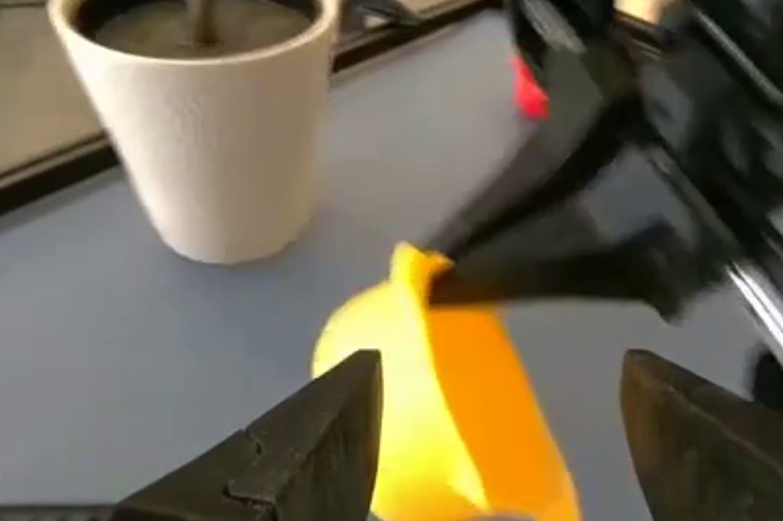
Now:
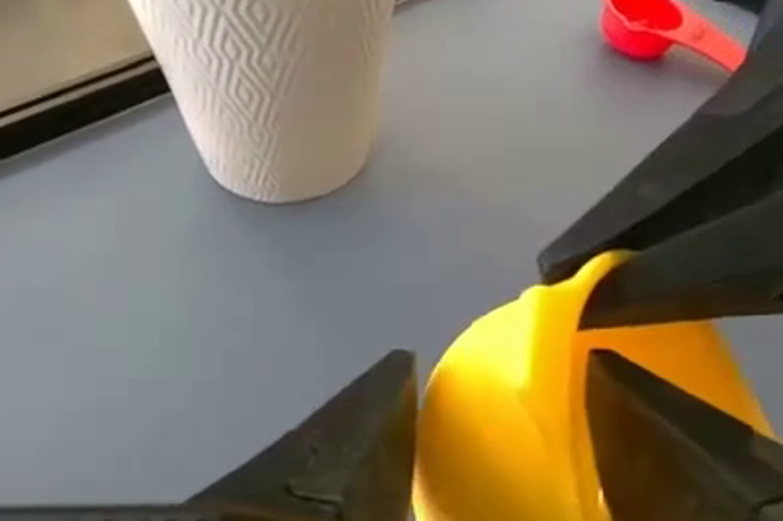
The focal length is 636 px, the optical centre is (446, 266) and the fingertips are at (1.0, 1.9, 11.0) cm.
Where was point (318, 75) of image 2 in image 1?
[257, 153]
